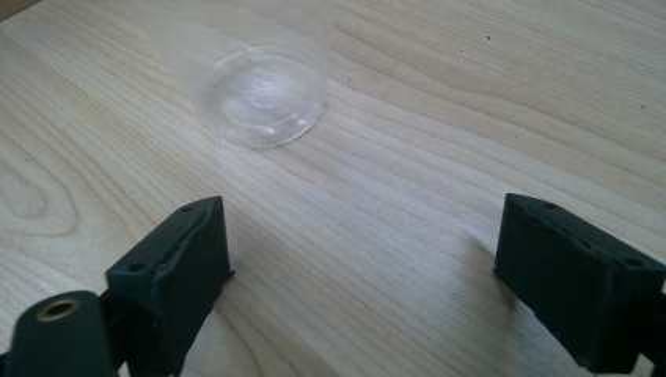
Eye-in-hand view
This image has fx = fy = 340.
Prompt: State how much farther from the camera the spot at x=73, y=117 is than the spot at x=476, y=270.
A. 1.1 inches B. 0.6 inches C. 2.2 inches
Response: A

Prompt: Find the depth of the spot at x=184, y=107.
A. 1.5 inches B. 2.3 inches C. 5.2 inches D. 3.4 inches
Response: C

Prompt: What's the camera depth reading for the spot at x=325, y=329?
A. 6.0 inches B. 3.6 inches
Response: B

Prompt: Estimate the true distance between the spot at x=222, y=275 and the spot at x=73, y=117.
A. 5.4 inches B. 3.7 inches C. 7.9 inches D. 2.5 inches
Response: B

